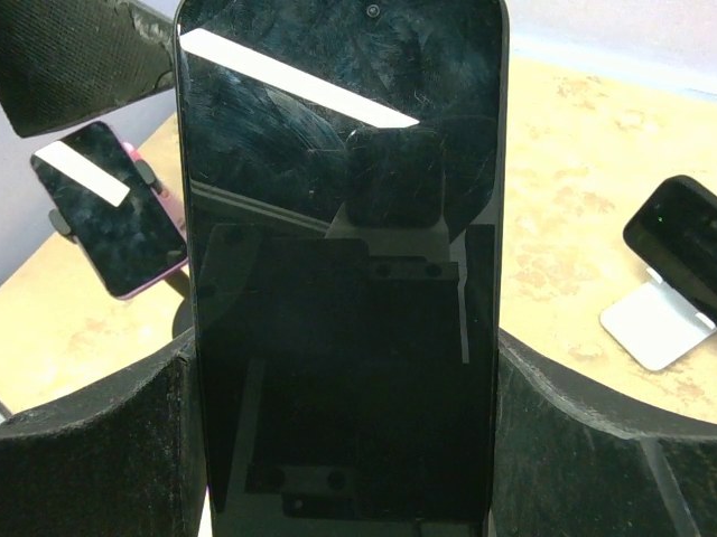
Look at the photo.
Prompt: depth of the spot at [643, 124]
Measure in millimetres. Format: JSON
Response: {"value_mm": 550}

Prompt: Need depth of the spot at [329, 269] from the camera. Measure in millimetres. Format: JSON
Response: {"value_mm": 109}

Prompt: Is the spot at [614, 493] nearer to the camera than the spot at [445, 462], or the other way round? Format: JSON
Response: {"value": "spot at [614, 493]"}

